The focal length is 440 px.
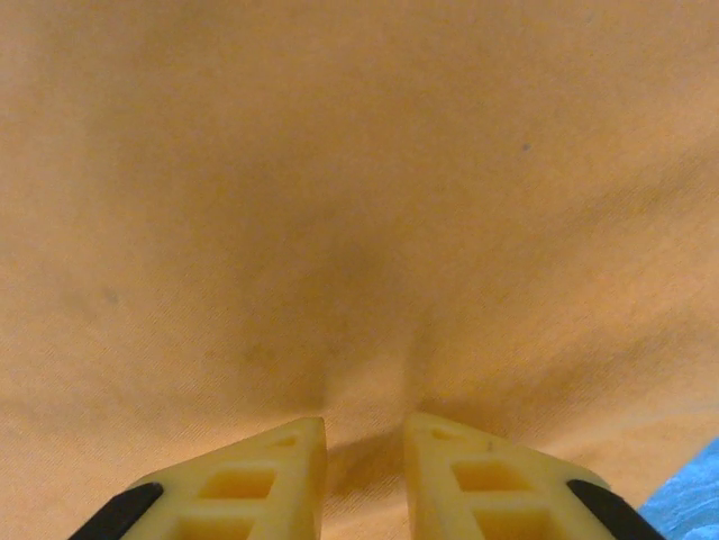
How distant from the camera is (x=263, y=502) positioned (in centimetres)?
6.0

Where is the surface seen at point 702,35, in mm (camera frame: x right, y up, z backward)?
(73, 50, -93)

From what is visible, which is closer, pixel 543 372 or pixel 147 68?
pixel 147 68

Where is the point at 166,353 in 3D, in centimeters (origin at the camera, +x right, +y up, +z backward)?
(-4.7, -2.0, -10.6)

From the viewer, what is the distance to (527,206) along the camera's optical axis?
101 mm

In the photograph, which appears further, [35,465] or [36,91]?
[35,465]

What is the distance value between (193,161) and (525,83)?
0.073 m

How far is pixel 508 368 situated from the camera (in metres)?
0.111

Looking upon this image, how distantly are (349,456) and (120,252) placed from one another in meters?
0.075

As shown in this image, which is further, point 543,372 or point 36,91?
point 543,372

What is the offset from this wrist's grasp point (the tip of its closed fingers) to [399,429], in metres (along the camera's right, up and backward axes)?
(0.009, -0.006, -0.020)

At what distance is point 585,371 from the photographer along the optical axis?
11.2cm

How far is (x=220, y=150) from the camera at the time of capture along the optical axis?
9.4 cm

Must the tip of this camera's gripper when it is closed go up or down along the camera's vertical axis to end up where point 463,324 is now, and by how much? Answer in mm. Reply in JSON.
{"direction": "up", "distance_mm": 22}

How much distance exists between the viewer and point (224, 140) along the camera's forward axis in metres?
0.094

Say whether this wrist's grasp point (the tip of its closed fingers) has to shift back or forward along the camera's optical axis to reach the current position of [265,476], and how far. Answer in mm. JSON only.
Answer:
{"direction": "back", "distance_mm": 22}

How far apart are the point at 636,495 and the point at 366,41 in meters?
0.139

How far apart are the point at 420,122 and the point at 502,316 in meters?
0.050

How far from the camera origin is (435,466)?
0.226 ft

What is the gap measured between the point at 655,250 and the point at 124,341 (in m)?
0.130

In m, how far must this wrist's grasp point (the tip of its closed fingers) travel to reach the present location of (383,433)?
0.022

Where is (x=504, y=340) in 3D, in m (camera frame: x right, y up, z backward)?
(0.036, -0.017, -0.109)

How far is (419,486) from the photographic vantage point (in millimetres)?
73

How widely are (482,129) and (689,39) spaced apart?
47 millimetres

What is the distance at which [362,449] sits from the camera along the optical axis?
0.372ft
